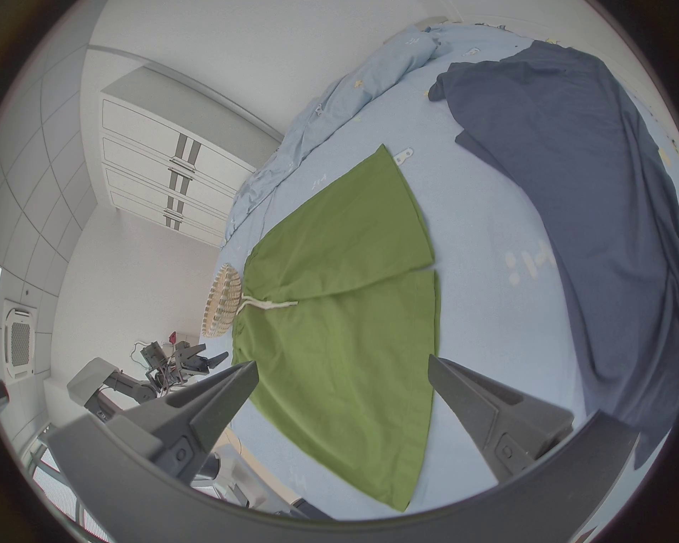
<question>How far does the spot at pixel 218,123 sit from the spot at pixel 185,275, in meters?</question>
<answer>approximately 2.640m</answer>
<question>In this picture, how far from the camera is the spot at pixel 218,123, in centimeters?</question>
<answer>approximately 101.1cm</answer>
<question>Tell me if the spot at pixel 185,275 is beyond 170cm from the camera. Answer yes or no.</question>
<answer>yes</answer>
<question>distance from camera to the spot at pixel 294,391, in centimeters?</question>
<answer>approximately 25.0cm</answer>
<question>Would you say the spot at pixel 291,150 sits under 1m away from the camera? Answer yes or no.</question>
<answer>yes</answer>
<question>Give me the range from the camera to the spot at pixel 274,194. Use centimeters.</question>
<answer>approximately 68.9cm</answer>
